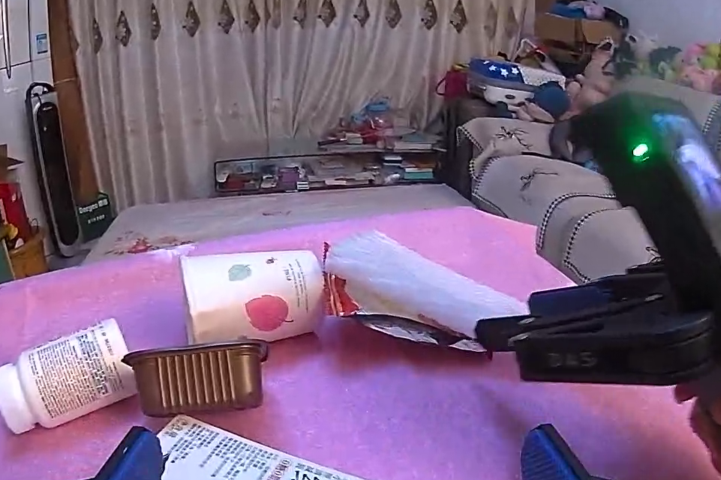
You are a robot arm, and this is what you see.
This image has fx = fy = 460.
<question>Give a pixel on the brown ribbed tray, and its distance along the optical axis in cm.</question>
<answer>(199, 376), 20 cm</answer>
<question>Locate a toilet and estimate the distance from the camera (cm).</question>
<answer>I don't see any toilet in this image.</answer>
